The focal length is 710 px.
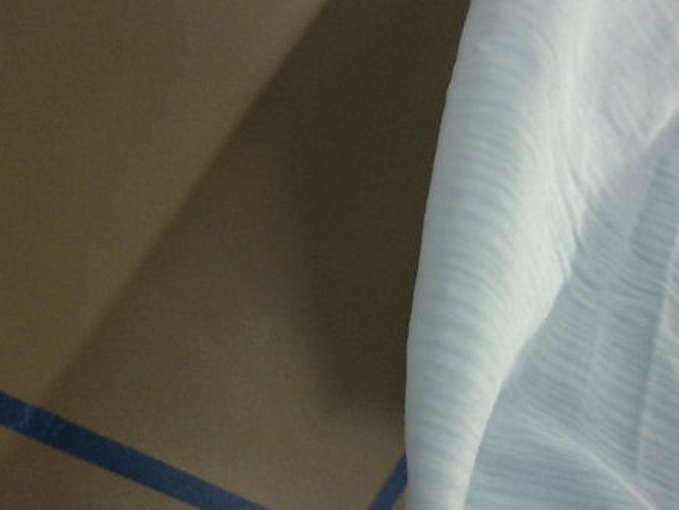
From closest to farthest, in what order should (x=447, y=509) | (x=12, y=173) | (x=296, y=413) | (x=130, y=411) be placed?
(x=447, y=509)
(x=12, y=173)
(x=130, y=411)
(x=296, y=413)

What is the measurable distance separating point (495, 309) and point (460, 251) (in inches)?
0.80

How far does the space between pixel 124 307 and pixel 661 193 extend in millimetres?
208

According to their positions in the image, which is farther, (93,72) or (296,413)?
(296,413)

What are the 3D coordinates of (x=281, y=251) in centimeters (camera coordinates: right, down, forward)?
(-2.0, -0.1, 24.6)

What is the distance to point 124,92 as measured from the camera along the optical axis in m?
0.22

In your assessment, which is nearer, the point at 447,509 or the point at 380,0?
the point at 447,509

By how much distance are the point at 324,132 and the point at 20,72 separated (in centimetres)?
9.6

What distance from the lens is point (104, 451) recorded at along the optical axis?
0.767ft

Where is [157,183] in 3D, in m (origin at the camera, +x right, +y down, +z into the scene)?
(-0.058, -0.023, 0.231)

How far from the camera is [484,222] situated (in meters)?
0.21

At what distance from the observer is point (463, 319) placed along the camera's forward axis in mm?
198

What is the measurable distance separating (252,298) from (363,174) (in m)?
0.06

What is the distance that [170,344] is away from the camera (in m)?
0.24

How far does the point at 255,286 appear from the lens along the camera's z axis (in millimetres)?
244

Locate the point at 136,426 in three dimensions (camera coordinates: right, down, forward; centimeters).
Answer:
(-6.6, 5.6, 23.6)

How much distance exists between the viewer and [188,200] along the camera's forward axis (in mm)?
234

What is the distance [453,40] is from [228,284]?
0.12m

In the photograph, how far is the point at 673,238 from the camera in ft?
0.92

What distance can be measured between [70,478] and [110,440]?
0.055 ft

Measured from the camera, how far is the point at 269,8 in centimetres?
23.7

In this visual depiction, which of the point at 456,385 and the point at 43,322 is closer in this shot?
the point at 456,385

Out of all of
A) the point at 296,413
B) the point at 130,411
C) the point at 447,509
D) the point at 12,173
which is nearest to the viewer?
the point at 447,509
